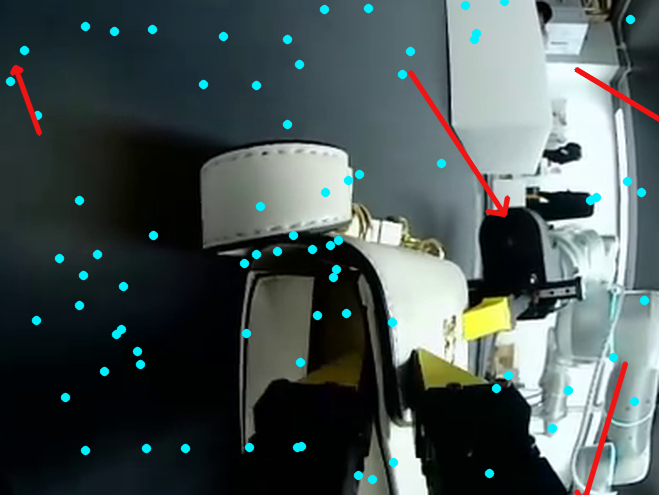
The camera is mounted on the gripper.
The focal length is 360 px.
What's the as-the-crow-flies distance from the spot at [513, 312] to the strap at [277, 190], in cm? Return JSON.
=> {"answer_cm": 25.7}
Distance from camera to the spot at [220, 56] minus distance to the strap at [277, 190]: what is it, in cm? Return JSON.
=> {"answer_cm": 2.2}
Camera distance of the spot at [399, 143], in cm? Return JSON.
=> {"answer_cm": 27.9}
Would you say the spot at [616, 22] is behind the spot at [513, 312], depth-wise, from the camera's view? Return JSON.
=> {"answer": true}
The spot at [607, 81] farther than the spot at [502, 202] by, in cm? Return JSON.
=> {"answer_cm": 208.1}
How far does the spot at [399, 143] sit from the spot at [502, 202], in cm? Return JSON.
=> {"answer_cm": 139.0}
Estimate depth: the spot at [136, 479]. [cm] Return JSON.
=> {"answer_cm": 7.9}
